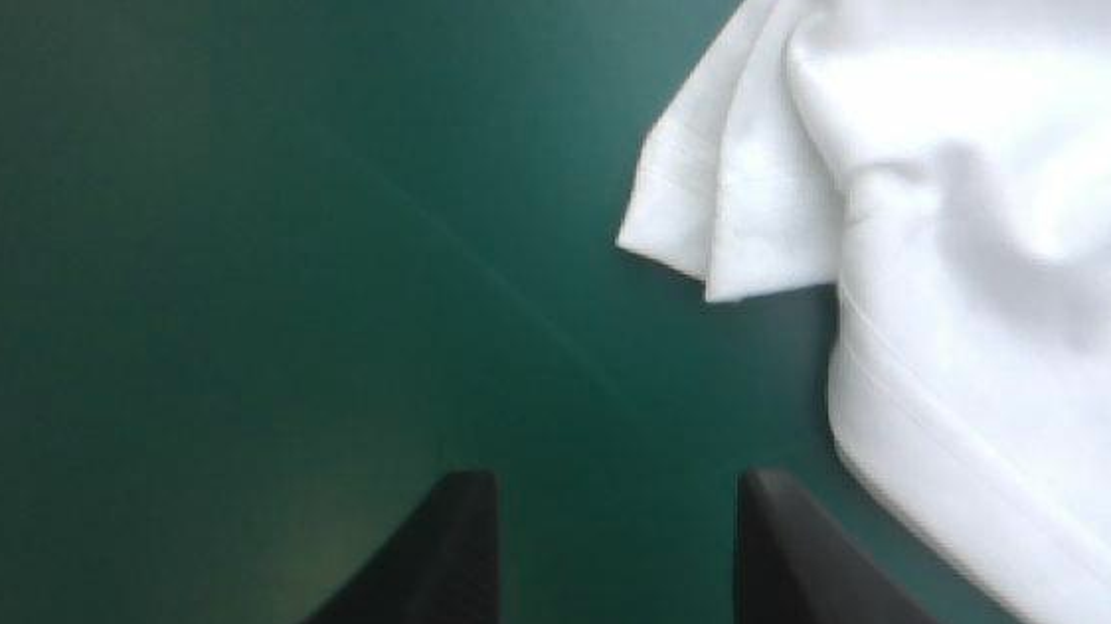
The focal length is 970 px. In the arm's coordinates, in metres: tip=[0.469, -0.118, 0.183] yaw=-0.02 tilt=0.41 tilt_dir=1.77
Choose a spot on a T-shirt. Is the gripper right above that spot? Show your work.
T-shirt: pixel (1019, 153)
Spot straight below the gripper: (662, 441)
Gap right in the image ~ 0.077 m
Gap up in the image ~ 0.060 m
Image right, in the arm's axes = (cos(yaw), sin(yaw)) = (cos(-0.02), sin(-0.02)) = (1.000, -0.020)
Image up, in the arm's axes = (-sin(yaw), cos(yaw)) = (0.020, 1.000)
Move = gap right * image right + gap up * image up = 0.077 * (1.000, -0.020) + 0.060 * (0.020, 1.000) = (0.078, 0.058) m
Target = tip + move = (0.469, -0.118) + (0.078, 0.058) = (0.547, -0.060) m
Length of the move = sqrt(0.078**2 + 0.058**2) = 0.097 m
Lined up (within 0.02 m)? 0.097 >= 0.02, so no
